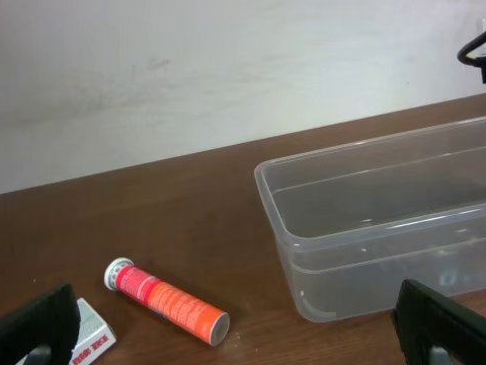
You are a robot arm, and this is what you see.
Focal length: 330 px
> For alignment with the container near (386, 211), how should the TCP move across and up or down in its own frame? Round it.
Right by 7 inches; down by 5 inches.
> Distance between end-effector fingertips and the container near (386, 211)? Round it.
About 13 inches.
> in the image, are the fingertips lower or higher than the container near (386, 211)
Lower.
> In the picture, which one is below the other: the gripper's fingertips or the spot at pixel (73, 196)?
The gripper's fingertips.
